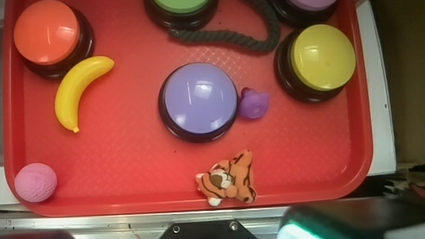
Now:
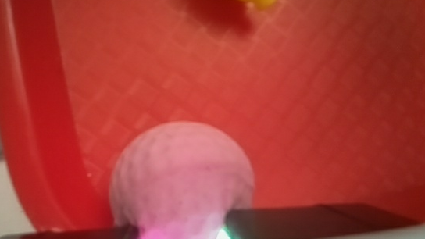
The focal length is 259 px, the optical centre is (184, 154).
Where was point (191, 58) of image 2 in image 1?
[58, 141]
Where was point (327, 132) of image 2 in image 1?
[100, 169]
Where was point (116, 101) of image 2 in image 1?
[34, 151]
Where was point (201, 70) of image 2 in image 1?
[61, 145]
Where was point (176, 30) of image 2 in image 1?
[55, 133]
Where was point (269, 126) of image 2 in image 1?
[80, 165]
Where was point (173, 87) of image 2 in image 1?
[51, 149]
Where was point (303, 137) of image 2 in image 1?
[91, 170]
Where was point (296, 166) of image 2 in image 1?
[88, 179]
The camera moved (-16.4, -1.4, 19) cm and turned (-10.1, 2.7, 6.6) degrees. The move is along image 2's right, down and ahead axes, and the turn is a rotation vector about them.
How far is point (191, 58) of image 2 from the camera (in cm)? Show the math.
Same point in image 1: (58, 141)
Lens distortion: small
With the camera's turn undone = (58, 141) rotated by (10.1, -2.7, -6.6) degrees = (36, 110)
Disparity in x = 36 - 191 = -155 px
Pixels from centre = 36 - 184 = -148 px
Depth = (focal length × move right - pixels from centre × move ahead) / disparity = (259 × (-16.4) - (-148) × 19) / (-155) = (-4247.6 - (-2812)) / (-155) = -1435.6 / (-155) = 9.3 cm
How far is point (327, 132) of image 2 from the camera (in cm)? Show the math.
Same point in image 1: (100, 169)
Lens distortion: small
With the camera's turn undone = (100, 169) rotated by (10.1, -2.7, -6.6) degrees = (86, 134)
Disparity in x = 86 - 327 = -241 px
Pixels from centre = 86 - 184 = -98 px
Depth = (focal length × move right - pixels from centre × move ahead) / disparity = (259 × (-16.4) - (-98) × 19) / (-241) = (-4247.6 - (-1862)) / (-241) = -2385.6 / (-241) = 9.9 cm
